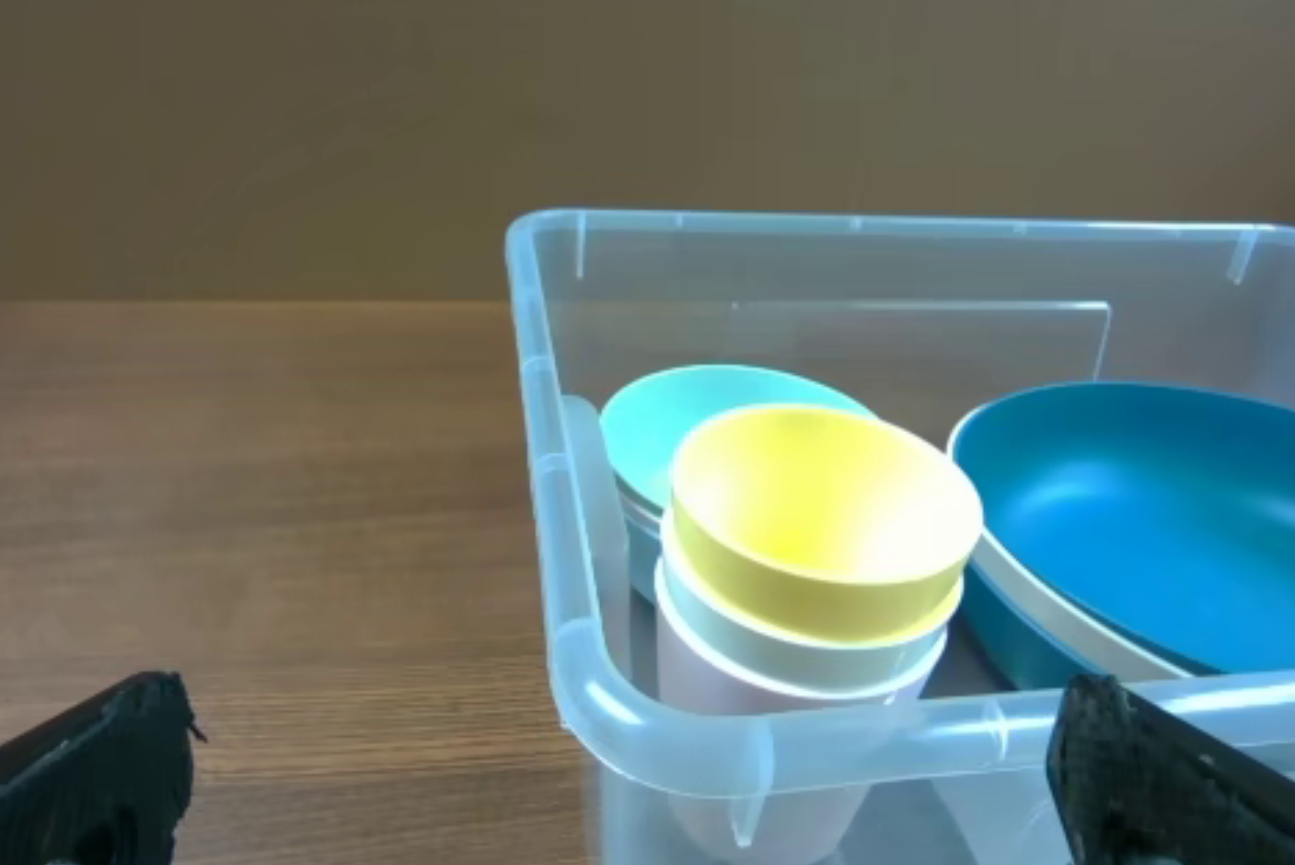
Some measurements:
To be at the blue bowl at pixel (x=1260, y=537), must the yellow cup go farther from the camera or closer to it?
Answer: farther
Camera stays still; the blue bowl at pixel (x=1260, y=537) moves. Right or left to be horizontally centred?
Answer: left
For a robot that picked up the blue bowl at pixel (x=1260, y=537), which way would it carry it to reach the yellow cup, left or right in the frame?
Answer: left
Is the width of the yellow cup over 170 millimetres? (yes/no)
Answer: no
